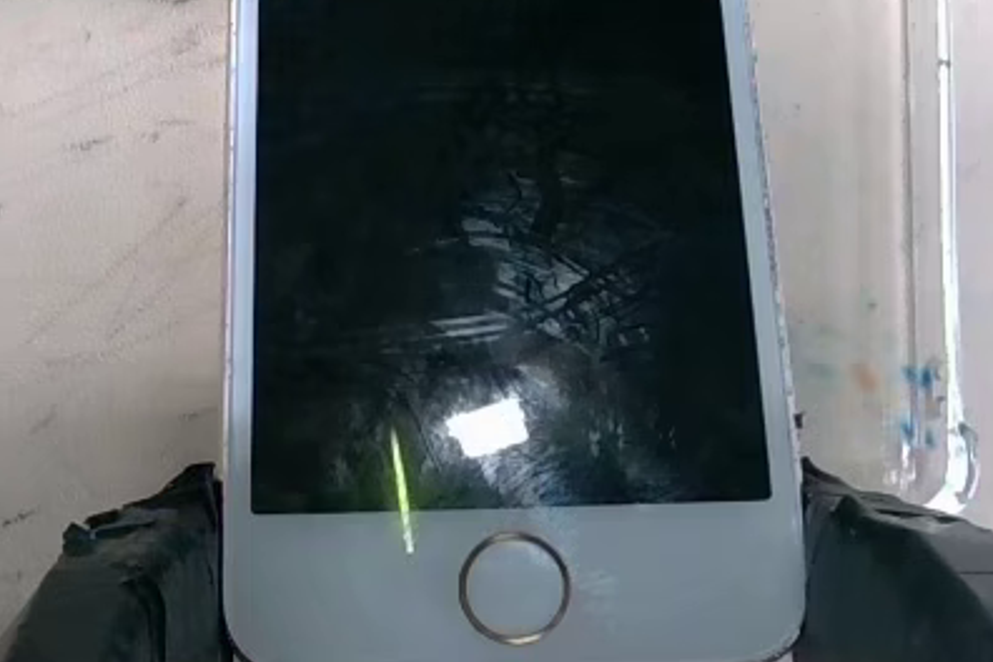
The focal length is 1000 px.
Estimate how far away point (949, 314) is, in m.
0.123
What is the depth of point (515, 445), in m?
0.092
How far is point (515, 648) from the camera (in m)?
0.089
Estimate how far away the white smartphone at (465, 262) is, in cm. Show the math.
Physical size ~ 5.3 cm
Edges: (229, 262), (773, 262)
Size in the image = 773 - 229 = 544 px
Distance = focal length * physical size / size in the image = 1000 * 5.3 / 544 = 9.7 cm
